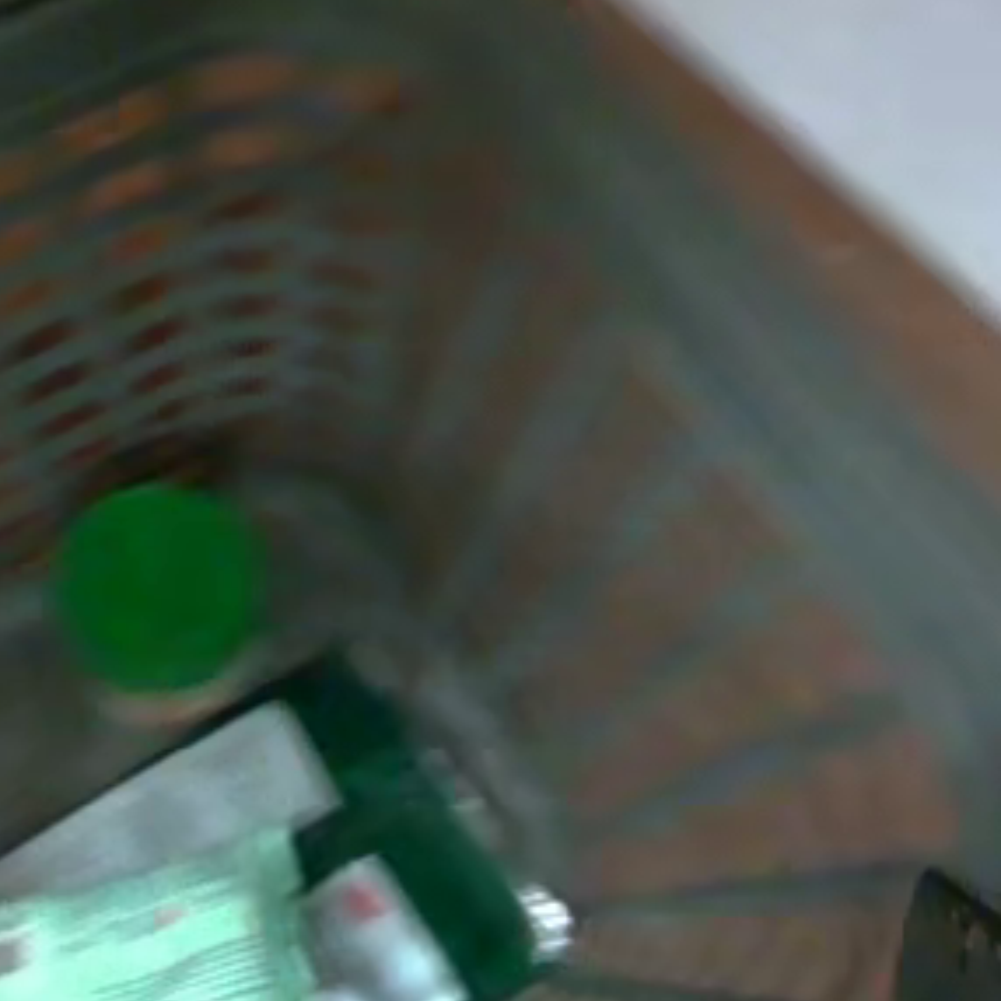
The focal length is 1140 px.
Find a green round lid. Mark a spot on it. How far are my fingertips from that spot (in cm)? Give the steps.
Where the fingertips would meet: pixel (333, 942), depth ≈ 9.5 cm
Green round lid: pixel (159, 561), depth ≈ 38.9 cm
Ahead = object depth - fingertip depth = 38.9 - 9.5 = 29.4 cm
Right of the fingertips ≈ -6.2 cm
Down from the fingertips ≈ -2.7 cm
Distance = √(ahead² + right² + down²) = √(29.4² + (-6.2)² + (-2.7)²) = 30.2 cm
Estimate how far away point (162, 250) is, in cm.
33.4
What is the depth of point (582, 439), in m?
0.291
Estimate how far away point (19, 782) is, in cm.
42.5
